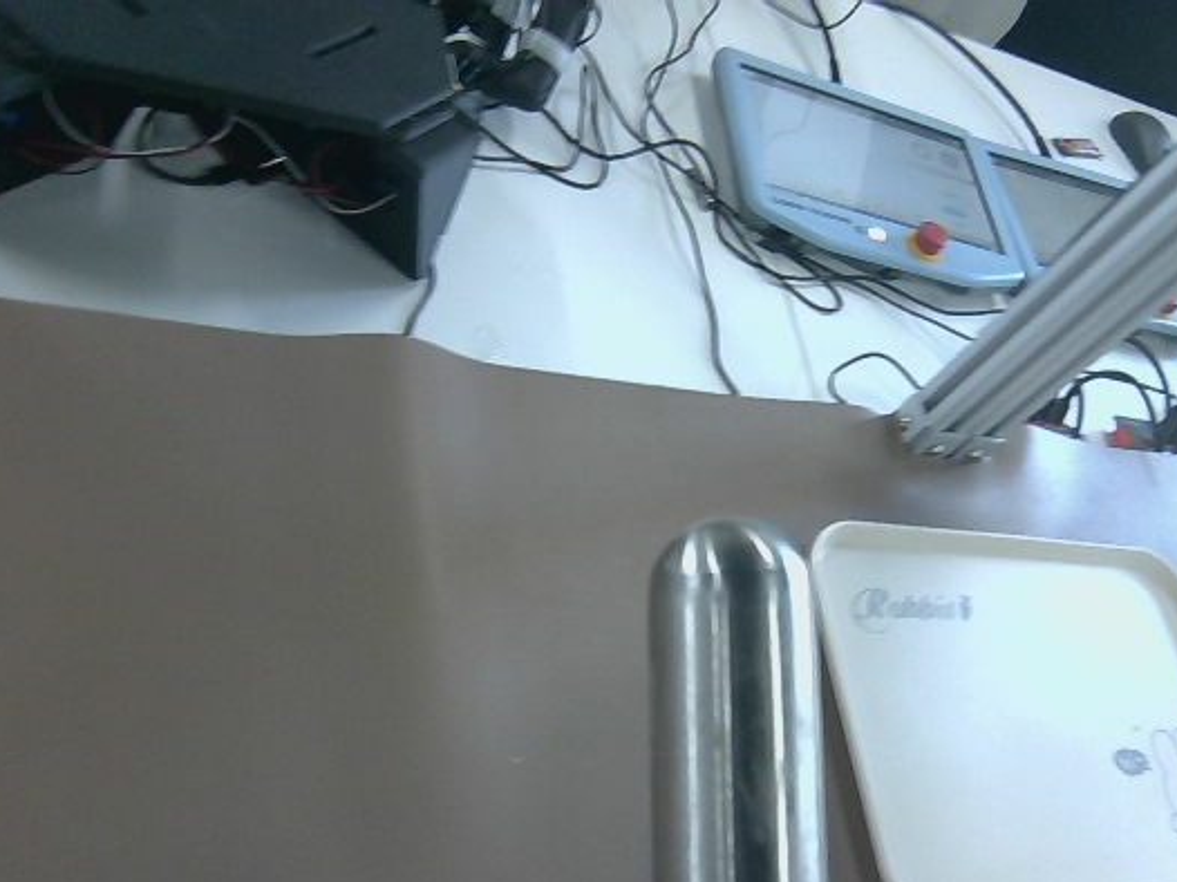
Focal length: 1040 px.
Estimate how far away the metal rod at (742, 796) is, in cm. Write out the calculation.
Real size ≈ 2.0 cm
Opposite edges: (654, 800), (822, 794)
Size in the image = √((822 − 654)² + (800 − 794)²) = 168 px
Depth = focal length × real size / size in the image = 1040 × 2.0 / 168 = 12.4 cm
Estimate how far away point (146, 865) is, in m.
0.36
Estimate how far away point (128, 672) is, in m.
0.39
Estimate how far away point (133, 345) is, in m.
0.46
